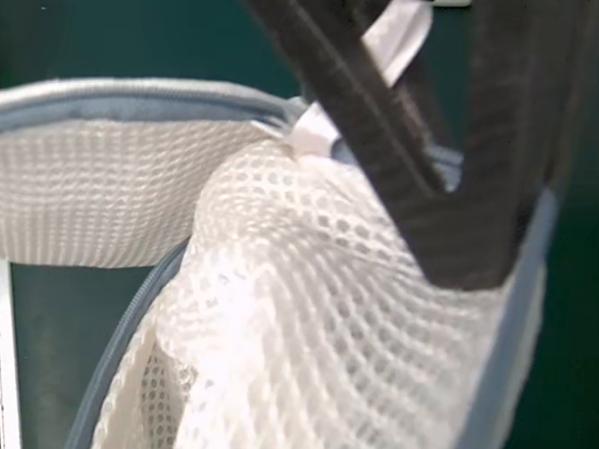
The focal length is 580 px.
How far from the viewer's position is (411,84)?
12.0 cm

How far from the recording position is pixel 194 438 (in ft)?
0.304

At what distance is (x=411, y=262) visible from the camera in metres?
0.117

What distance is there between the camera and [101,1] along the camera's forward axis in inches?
19.08

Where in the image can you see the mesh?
[288,422]

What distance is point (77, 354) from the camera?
0.355 m

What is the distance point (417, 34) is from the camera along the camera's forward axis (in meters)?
0.124
